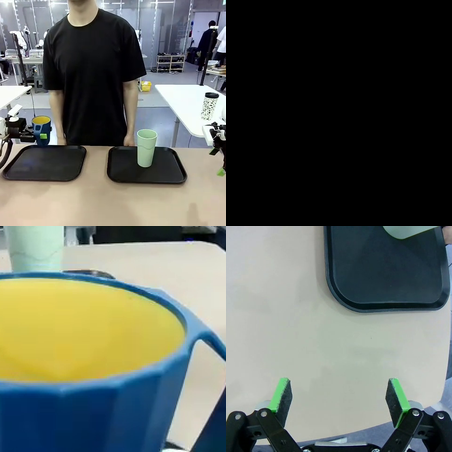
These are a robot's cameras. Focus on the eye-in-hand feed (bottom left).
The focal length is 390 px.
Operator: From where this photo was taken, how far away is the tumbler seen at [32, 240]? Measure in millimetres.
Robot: 500 mm
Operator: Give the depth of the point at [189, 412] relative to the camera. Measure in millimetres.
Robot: 412 mm
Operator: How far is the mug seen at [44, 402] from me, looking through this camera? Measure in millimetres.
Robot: 63 mm
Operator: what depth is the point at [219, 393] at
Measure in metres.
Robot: 0.440 m
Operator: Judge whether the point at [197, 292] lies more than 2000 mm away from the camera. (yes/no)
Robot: No
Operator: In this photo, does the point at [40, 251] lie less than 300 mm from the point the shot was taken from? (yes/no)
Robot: No
